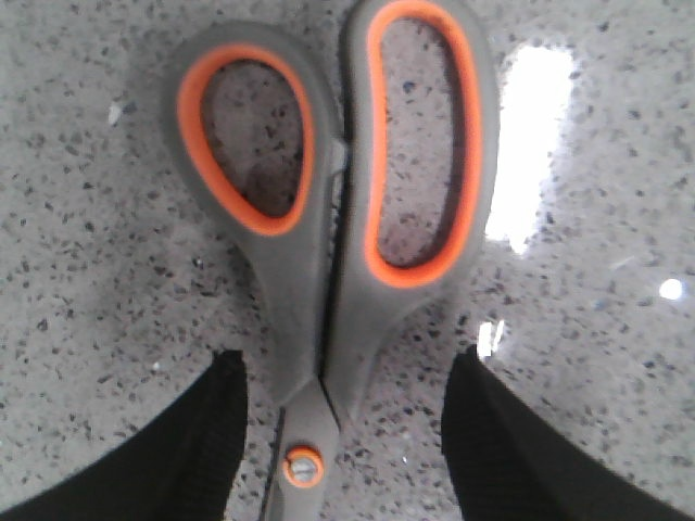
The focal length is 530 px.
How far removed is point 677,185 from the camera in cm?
13.0

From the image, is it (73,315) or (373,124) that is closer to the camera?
(373,124)

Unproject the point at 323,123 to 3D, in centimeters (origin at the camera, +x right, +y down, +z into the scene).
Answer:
(-0.6, -2.6, 12.3)

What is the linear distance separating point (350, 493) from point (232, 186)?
3.61 inches

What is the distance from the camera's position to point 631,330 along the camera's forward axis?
13.7 centimetres

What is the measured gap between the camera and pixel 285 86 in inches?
5.15

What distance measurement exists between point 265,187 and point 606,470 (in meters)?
0.095

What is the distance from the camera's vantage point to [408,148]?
0.133 metres

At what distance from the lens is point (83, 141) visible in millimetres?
136

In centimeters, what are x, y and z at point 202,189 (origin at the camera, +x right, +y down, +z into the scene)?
(-3.5, -1.2, 12.9)

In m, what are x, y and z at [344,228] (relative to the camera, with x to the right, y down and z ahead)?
(-0.001, -0.003, 0.129)

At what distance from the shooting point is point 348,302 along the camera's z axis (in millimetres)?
131

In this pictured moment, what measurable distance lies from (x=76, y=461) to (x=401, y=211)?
0.117 m

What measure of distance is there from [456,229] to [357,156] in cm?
2.9

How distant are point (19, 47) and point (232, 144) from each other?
0.057 meters

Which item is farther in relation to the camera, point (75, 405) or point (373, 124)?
point (75, 405)

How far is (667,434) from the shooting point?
14.2 cm

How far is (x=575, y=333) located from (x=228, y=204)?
0.093 meters

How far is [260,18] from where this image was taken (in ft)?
0.423

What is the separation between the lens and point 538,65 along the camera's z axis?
0.127m
